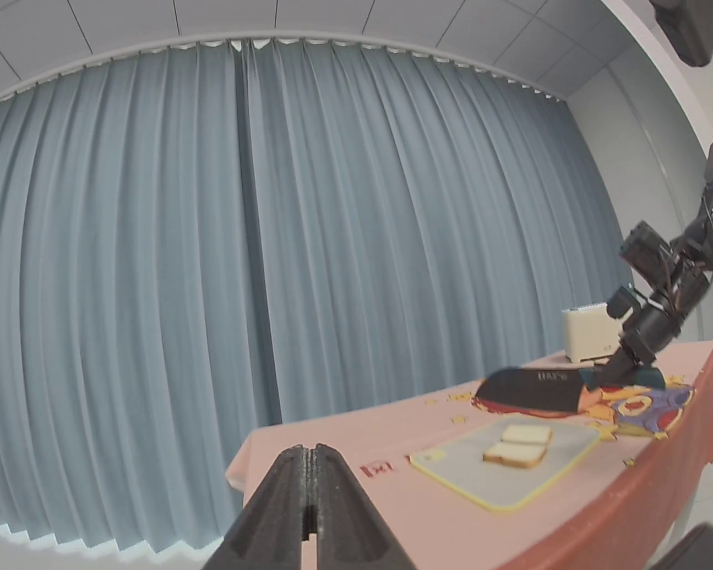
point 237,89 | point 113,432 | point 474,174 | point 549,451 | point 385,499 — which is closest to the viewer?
point 385,499

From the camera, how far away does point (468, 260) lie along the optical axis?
1.58 meters

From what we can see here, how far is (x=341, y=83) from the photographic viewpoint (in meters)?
1.58

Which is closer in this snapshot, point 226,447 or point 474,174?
point 226,447

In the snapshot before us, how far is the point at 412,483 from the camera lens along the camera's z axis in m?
0.33

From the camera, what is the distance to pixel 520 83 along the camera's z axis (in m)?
2.29

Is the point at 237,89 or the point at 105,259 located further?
the point at 237,89

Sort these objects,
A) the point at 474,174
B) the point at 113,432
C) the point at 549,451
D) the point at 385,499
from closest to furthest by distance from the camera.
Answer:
the point at 385,499 < the point at 549,451 < the point at 113,432 < the point at 474,174

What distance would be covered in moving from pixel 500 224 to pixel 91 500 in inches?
103.97

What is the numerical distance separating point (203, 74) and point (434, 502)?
205.6 cm

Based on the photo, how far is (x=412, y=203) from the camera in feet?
4.95

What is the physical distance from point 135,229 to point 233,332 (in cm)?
67.3

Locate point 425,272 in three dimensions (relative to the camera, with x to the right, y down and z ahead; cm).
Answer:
(34.8, -6.3, 144.5)

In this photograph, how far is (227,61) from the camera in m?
1.36

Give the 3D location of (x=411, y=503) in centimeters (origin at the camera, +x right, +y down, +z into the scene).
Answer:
(7.6, 25.7, 29.0)

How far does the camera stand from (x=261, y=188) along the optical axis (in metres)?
1.23

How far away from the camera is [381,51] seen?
178.7cm

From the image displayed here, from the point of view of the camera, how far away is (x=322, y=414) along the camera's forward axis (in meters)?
1.14

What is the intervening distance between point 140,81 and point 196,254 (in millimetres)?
1237

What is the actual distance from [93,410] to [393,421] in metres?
1.25

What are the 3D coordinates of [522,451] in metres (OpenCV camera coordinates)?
(0.239, 0.223, 0.341)

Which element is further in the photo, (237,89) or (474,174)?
(474,174)

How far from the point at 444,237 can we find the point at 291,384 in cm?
107.6
